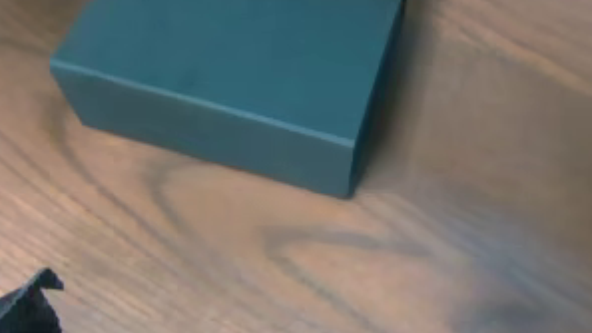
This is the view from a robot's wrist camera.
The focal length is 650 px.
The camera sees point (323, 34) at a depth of 17 inches.
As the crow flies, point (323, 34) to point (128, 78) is 5 inches.
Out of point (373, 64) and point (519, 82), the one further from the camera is point (519, 82).
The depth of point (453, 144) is 19 inches.
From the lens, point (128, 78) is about 16 inches away.
